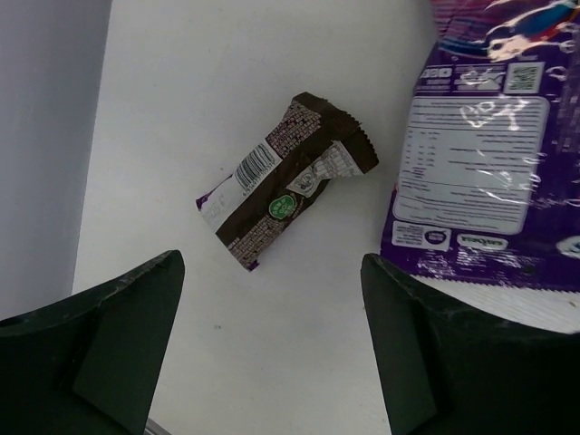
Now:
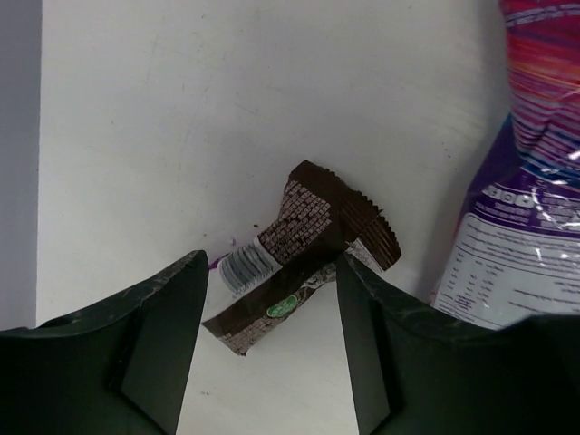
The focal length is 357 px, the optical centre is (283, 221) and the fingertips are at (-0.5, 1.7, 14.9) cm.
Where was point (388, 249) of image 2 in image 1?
[367, 157]
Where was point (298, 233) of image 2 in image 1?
[295, 132]
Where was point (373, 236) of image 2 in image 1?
[355, 145]
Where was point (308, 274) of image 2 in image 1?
[301, 167]
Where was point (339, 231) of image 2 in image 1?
[326, 133]
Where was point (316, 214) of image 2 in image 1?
[310, 120]
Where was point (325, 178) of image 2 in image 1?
[320, 103]
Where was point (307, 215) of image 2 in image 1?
[303, 119]
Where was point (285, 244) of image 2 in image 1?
[284, 140]
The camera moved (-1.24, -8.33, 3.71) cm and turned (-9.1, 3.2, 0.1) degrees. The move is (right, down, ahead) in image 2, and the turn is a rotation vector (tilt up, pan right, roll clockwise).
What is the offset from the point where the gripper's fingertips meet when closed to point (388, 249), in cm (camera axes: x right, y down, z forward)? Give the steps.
In image 1: (367, 157)
Lens distortion: small
Corrected for the turn = (367, 157) rotated by (9.1, -3.2, -0.1) degrees = (349, 97)
Disparity in y = 97 - 249 = -152 px
Pixels from centre = 97 - 221 = -124 px
Depth = (focal length * move down - pixels from centre * move ahead) / disparity = (357 * (-8.33) - (-124) * 3.71) / (-152) = (-2973.81 - (-460.04)) / (-152) = -2513.77 / (-152) = 16.5 cm
Right of the camera = (x - centre x) * depth / focal length = (388 - 283) * 16.5 / 357 = 4.9 cm
Down from the camera = (y - centre y) * depth / focal length = (249 - 221) * 16.5 / 357 = 1.3 cm
Offset = (right, down, depth) - fingertips = (4.9, 1.3, 16.5) - (-0.5, 1.7, 14.9) = (5.4, -0.4, 1.6) cm
If I closed now, would that point be between the fingertips? no
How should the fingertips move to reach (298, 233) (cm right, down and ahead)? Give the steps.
In image 1: (295, 132)
Lens distortion: small
Corrected for the turn = (295, 132) rotated by (9.1, -3.2, -0.1) degrees = (275, 69)
Disparity in y = 69 - 233 = -164 px
Pixels from centre = 69 - 221 = -152 px
Depth = (focal length * move down - pixels from centre * move ahead) / disparity = (357 * (-8.33) - (-152) * 3.71) / (-164) = (-2973.81 - (-563.92)) / (-164) = -2409.89 / (-164) = 14.7 cm
Right of the camera = (x - centre x) * depth / focal length = (298 - 283) * 14.7 / 357 = 0.6 cm
Down from the camera = (y - centre y) * depth / focal length = (233 - 221) * 14.7 / 357 = 0.5 cm
Offset = (right, down, depth) - fingertips = (0.6, 0.5, 14.7) - (-0.5, 1.7, 14.9) = (1.1, -1.2, -0.2) cm
If I closed now, would that point be between the fingertips? maybe
